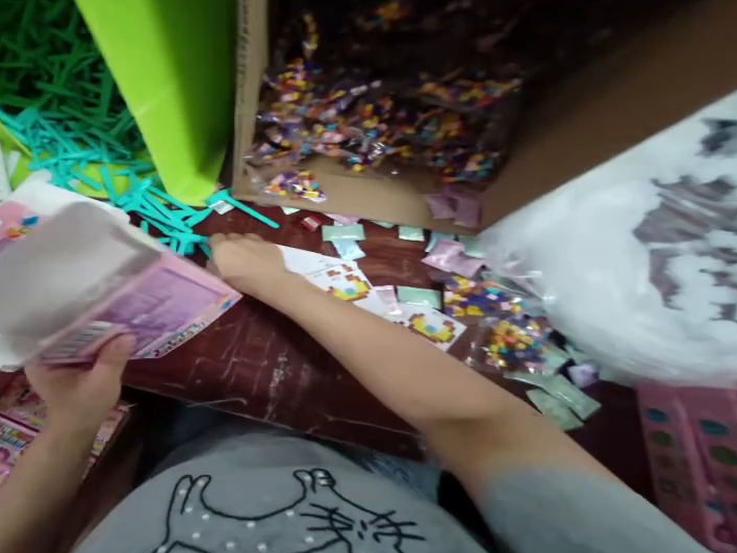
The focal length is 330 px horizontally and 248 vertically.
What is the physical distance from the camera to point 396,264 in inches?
19.81

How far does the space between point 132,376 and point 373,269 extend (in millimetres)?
358

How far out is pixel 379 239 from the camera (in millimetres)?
509

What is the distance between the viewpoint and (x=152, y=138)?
30.7cm

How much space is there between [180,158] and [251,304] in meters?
0.27

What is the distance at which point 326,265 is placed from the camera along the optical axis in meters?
0.46

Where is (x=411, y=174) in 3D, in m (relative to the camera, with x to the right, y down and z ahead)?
(0.056, -0.197, 0.549)

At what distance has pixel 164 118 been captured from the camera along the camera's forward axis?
307 mm

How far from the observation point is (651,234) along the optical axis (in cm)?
67.9

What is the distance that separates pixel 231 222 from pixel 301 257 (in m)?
0.12

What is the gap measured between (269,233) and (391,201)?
181mm

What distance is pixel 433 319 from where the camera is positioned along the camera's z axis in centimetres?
48.5

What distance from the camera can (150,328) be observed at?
23.3cm

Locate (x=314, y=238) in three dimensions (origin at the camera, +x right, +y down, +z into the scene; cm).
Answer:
(-7.0, -7.1, 47.4)

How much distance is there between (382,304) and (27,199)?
481 millimetres

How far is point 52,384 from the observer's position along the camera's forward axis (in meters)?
0.18

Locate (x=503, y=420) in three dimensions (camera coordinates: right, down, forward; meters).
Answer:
(0.085, 0.132, 0.294)
